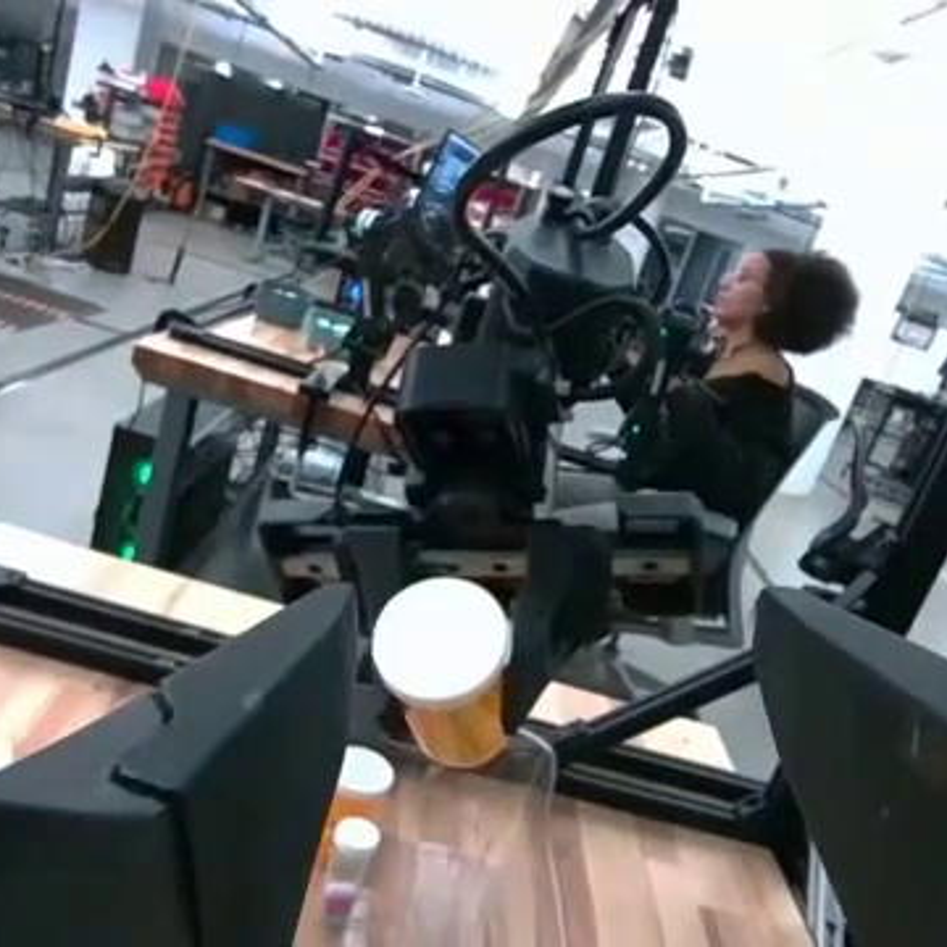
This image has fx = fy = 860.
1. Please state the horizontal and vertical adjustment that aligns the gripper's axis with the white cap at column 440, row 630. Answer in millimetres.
Left 27mm / down 77mm.
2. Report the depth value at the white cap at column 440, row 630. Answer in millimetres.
262mm.
